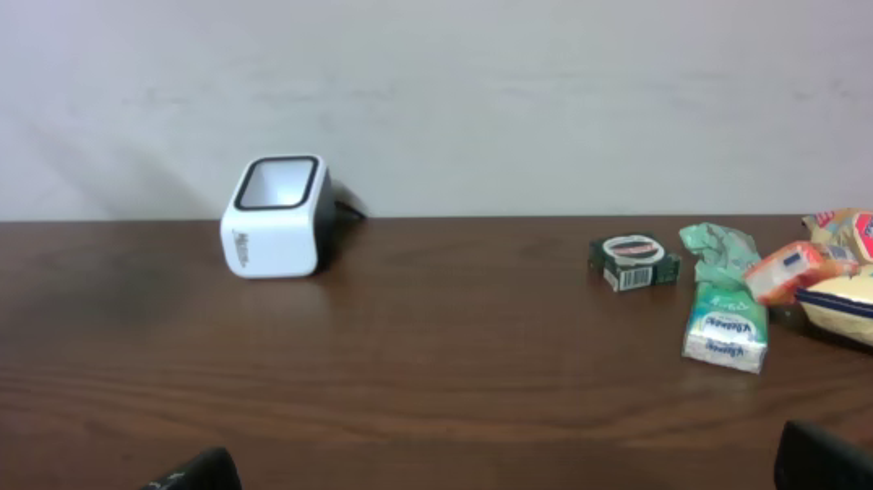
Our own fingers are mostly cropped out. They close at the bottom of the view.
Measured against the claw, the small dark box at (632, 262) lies right.
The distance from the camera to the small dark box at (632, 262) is 18.0 inches.
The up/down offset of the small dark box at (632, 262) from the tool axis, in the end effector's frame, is 3.8 inches down.
